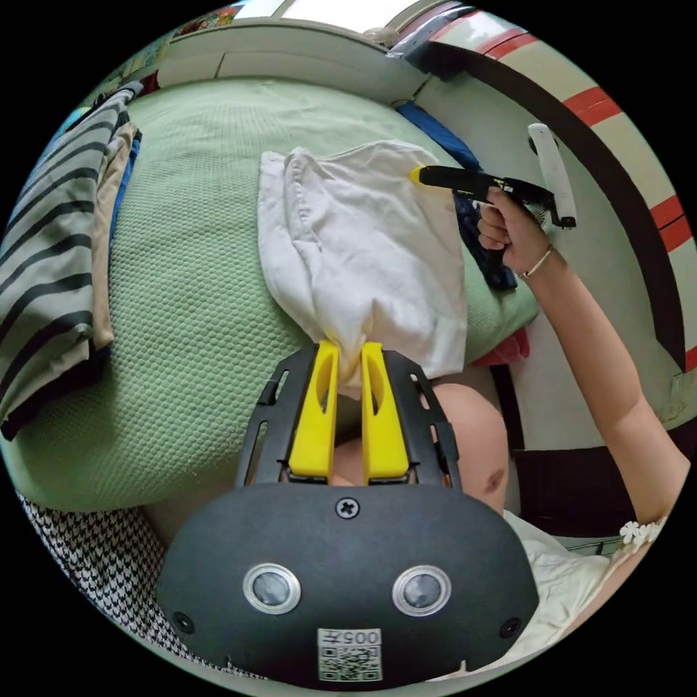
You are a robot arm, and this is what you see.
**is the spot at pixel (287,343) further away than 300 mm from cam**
No

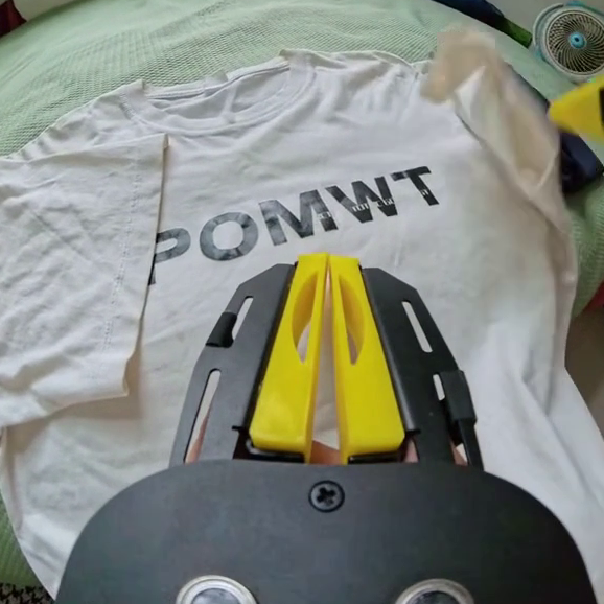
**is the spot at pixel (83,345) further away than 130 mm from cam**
Yes

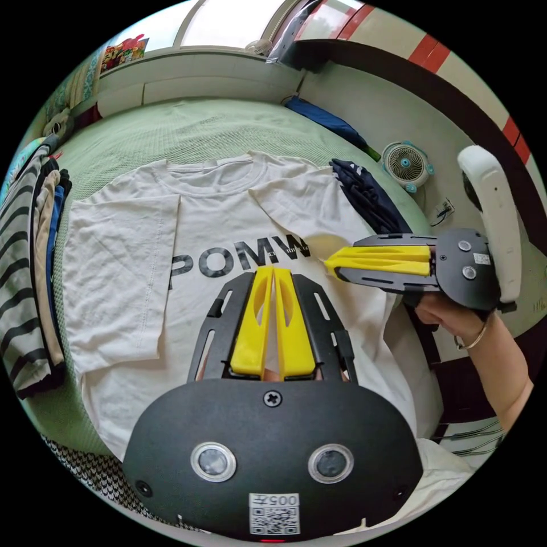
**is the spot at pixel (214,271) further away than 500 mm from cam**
No

